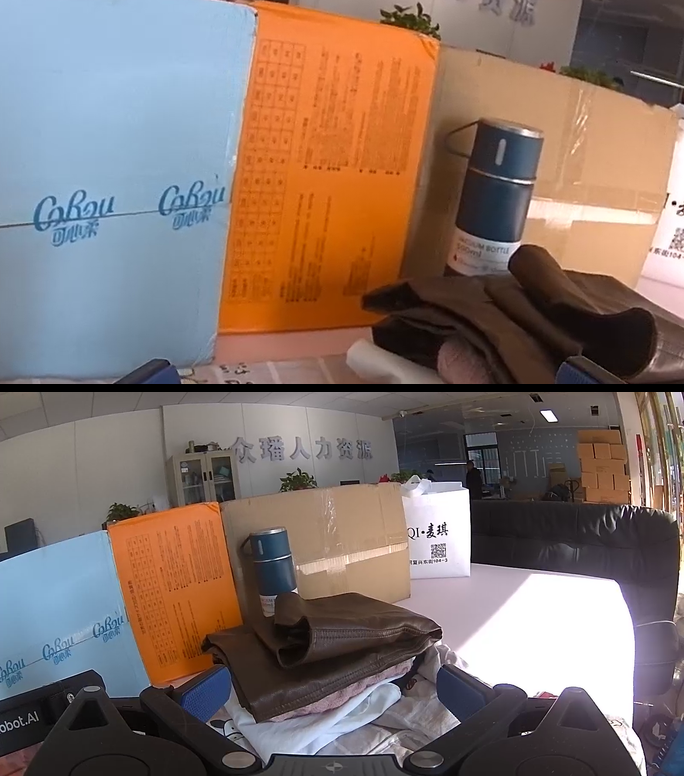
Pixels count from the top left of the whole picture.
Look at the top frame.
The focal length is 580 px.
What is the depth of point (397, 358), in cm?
39.7
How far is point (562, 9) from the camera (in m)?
5.728
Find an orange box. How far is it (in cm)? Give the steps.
Location: (336, 187)
Endpoints: (315, 329), (345, 16)
Apparent size = sqrt((345 - 315)**2 + (329 - 16)**2) = 314 px
Physical size ~ 28.0 cm
Distance = focal length * physical size / apparent size = 580 * 28.0 / 314 = 51.7 cm
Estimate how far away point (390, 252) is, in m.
0.547
